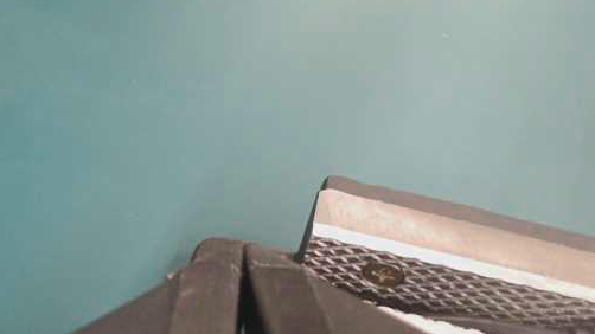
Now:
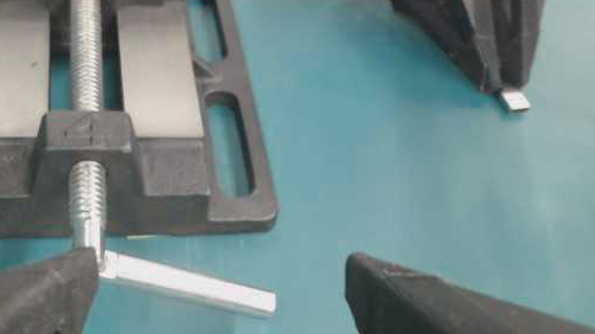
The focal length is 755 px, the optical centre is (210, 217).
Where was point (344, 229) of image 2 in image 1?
out of view
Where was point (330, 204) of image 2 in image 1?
out of view
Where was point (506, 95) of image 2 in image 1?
out of view
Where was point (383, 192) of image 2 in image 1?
out of view
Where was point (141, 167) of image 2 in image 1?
out of view
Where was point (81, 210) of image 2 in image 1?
out of view
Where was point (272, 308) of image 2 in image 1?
out of view
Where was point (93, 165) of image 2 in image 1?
out of view
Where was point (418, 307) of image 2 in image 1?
on the gripper
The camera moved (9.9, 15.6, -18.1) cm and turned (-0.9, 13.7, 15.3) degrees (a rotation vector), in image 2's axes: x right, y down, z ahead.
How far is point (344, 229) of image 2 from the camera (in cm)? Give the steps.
Same point in image 1: out of view, so can't triangulate
Estimated depth ≈ 34.0 cm
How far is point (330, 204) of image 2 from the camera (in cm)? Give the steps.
Same point in image 1: out of view, so can't triangulate
Estimated depth ≈ 34.9 cm
